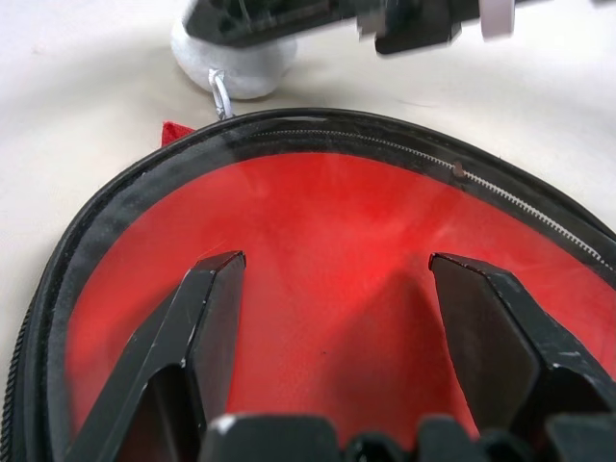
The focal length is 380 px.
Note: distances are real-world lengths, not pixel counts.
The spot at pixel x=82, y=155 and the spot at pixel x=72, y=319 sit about 7.5 centimeters from each other.
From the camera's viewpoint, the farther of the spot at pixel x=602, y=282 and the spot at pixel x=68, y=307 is the spot at pixel x=602, y=282.
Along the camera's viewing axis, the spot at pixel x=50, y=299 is 8.9 centimeters out.
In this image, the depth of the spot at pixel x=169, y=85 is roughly 17.8 centimeters.
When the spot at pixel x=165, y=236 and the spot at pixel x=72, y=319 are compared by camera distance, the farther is the spot at pixel x=165, y=236.
